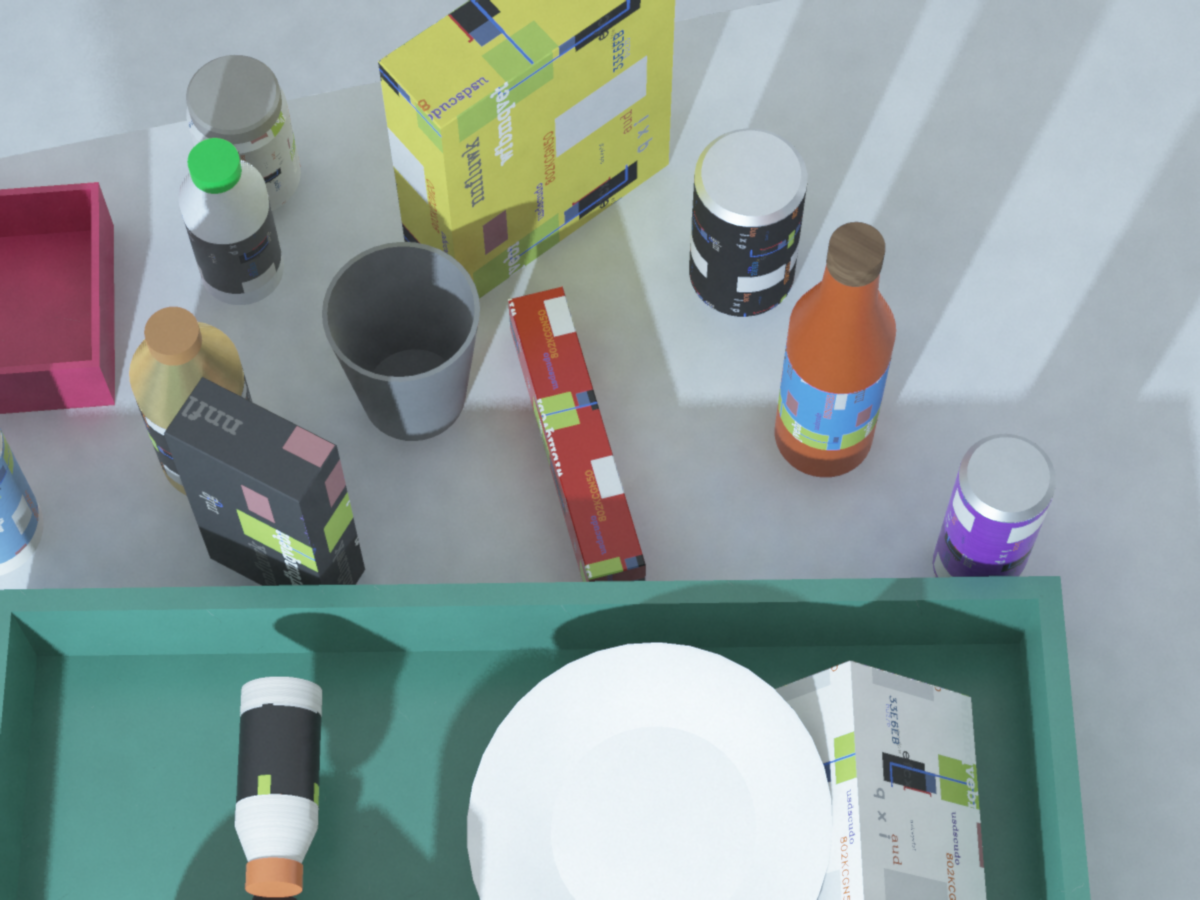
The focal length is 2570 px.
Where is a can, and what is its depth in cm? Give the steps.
Location: (995, 509)
Endpoints: (950, 498), (1041, 525)
Span in the image = √((1041 − 950)² + (525 − 498)²) = 95 px
Physical span ≈ 5.2 cm
Distance = focal length × physical span / span in the image = 2570 × 5.2 / 95 = 140.7 cm
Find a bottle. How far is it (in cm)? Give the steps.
Location: (230, 224)
Endpoints: (187, 232), (271, 209)
Span in the image = √((271 − 187)² + (232 − 209)²) = 87 px
Physical span ≈ 5.2 cm
Distance = focal length × physical span / span in the image = 2570 × 5.2 / 87 = 153.6 cm
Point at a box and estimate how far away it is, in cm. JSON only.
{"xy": [264, 492], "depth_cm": 136.4}
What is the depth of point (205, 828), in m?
1.456
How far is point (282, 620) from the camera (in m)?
1.451
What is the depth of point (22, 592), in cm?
143.9
